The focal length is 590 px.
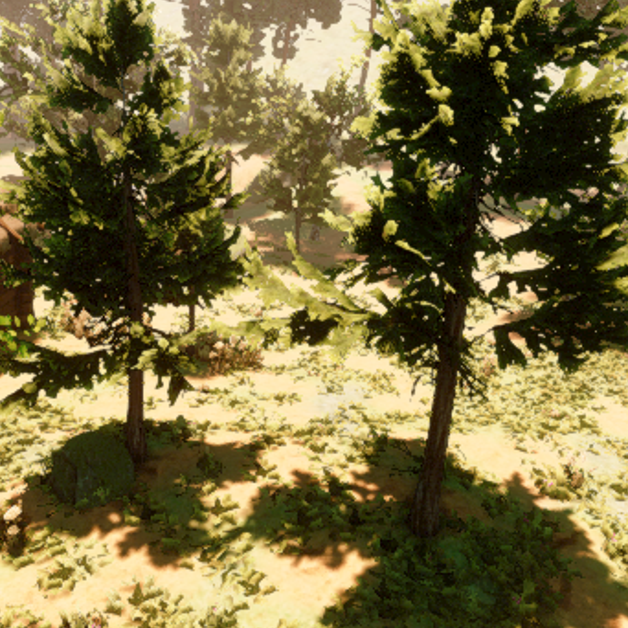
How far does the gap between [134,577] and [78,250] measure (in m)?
6.00

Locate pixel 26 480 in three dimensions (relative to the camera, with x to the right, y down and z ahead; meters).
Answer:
(-5.54, 3.18, 11.70)

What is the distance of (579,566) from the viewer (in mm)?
10342

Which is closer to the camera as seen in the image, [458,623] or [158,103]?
[458,623]

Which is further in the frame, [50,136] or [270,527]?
[270,527]

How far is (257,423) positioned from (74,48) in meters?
9.27

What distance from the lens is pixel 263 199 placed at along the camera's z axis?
46.5 metres

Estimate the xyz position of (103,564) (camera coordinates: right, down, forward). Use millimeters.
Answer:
(-3436, 4087, 9979)

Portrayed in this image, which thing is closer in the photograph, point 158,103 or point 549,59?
point 549,59

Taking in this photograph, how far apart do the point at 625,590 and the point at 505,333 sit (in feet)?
15.8

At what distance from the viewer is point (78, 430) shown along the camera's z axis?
13.7 meters

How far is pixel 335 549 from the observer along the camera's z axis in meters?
10.4

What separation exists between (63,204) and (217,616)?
6906 millimetres

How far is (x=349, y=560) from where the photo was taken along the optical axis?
10252 mm

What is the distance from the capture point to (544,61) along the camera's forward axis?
6716mm

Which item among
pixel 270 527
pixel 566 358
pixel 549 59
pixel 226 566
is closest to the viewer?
pixel 549 59

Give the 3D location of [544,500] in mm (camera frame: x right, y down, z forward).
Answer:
(4707, 3760, 12046)

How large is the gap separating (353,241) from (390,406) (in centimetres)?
1074

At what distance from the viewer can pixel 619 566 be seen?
10419 mm

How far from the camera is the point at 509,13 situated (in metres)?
6.75

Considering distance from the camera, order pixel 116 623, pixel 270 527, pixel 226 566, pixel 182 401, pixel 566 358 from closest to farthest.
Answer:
pixel 566 358 < pixel 116 623 < pixel 226 566 < pixel 270 527 < pixel 182 401

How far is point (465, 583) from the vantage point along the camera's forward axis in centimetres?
981

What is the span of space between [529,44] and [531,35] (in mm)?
329
